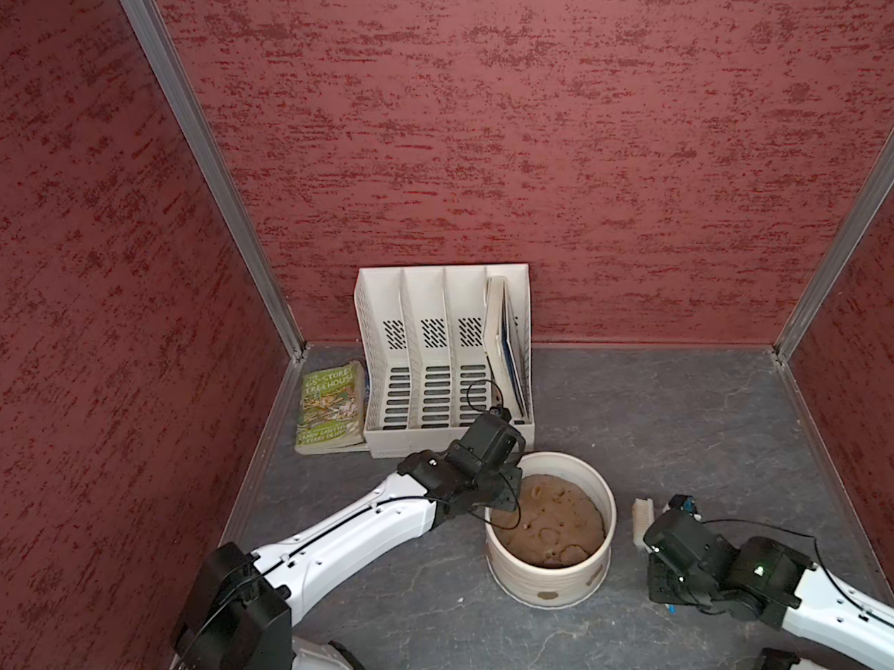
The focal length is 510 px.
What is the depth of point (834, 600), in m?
0.502
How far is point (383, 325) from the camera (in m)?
1.102
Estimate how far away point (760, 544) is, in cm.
55.8
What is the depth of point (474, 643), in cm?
81.7
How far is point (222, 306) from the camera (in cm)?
97.7
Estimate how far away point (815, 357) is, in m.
1.169
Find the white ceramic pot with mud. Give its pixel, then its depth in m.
(553, 551), 0.800 m
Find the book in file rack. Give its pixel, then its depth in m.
(506, 351), 0.920 m
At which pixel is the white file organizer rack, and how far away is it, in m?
(450, 346), 1.139 m
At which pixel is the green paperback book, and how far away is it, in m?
(330, 417), 1.049 m
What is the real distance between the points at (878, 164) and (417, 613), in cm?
112.2
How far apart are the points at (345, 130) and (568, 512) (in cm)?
74.9
